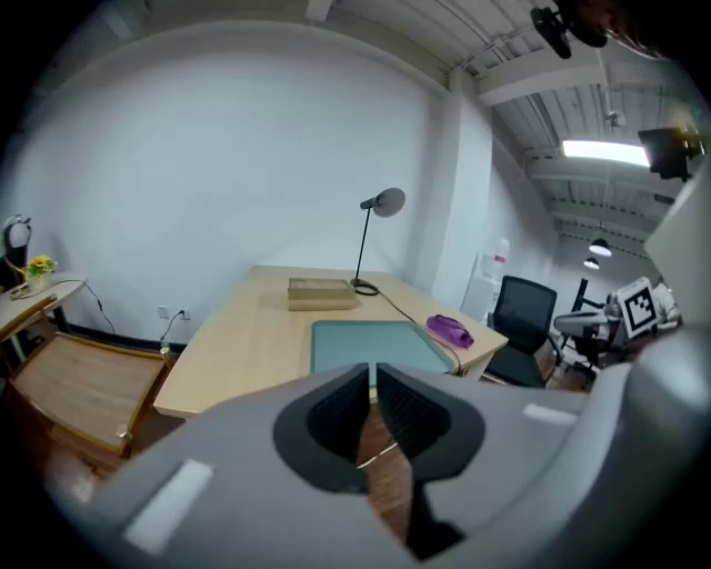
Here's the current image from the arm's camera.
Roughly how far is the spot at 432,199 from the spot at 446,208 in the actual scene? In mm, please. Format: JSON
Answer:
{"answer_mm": 170}
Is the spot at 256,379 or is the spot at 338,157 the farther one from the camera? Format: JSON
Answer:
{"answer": "spot at 338,157"}
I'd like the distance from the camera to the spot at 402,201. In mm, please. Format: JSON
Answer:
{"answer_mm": 636}
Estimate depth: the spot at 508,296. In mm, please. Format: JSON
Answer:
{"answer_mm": 961}
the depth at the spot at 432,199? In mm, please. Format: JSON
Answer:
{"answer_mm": 1204}
